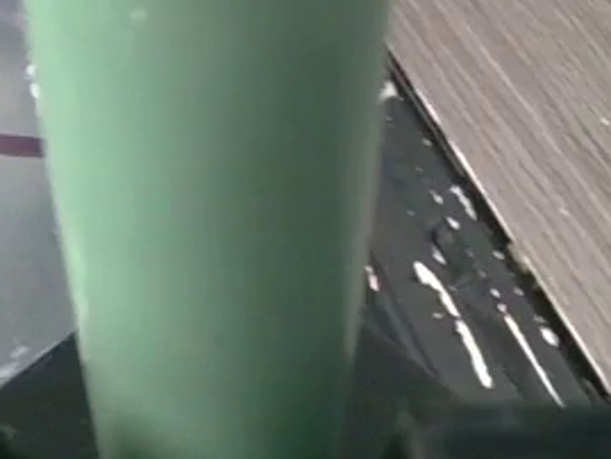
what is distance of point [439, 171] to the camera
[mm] about 354 mm
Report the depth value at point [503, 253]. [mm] about 333 mm
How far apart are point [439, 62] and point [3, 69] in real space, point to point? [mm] about 258 mm
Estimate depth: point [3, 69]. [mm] about 513 mm
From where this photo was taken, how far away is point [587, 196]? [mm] about 323 mm
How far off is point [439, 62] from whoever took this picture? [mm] about 367 mm
